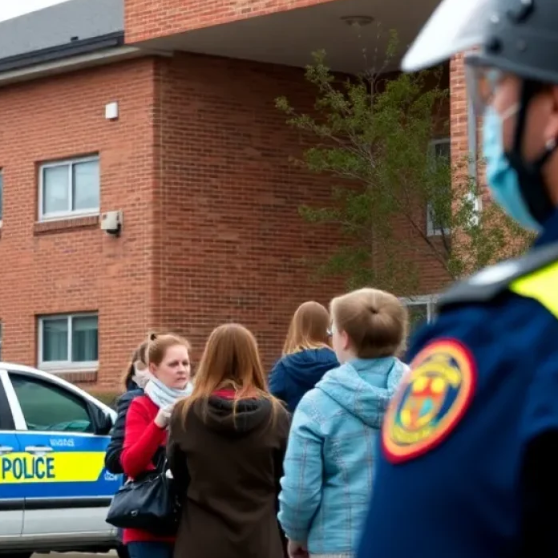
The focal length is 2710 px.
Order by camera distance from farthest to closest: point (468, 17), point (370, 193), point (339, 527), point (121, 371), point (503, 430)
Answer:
1. point (121, 371)
2. point (370, 193)
3. point (339, 527)
4. point (468, 17)
5. point (503, 430)

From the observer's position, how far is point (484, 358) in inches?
83.9

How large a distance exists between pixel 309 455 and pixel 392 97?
2069 cm

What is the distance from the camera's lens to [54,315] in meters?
38.6

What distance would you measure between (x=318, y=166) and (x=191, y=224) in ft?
22.7

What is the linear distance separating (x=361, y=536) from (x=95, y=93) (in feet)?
116

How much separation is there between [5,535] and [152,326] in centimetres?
1395

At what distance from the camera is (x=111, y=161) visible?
36946mm

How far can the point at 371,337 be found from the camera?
30.5 ft

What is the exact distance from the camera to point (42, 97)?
38.7m

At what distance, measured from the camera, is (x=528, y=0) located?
2.44m

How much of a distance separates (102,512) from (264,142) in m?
16.1

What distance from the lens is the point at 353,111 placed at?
98.4 ft

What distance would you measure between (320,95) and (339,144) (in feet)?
7.88

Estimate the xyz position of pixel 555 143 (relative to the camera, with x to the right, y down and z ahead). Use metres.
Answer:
(0.24, -0.12, 2.37)

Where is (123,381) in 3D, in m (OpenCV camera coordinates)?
(-0.86, 0.56, 14.98)

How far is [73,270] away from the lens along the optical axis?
37.7 meters

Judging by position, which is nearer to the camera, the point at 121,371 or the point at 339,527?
the point at 339,527

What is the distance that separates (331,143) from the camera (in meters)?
37.7

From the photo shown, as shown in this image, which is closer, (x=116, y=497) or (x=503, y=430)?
(x=503, y=430)

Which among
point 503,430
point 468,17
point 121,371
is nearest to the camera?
point 503,430

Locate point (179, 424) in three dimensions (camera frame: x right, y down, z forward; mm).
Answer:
(-376, 553, 10315)
